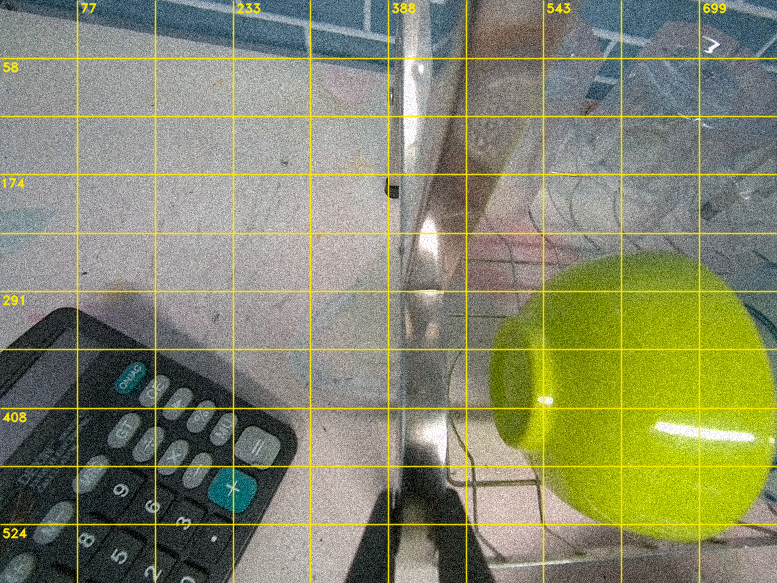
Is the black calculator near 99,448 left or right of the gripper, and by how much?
left: 0.161 m
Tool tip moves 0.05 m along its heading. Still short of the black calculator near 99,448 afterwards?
yes
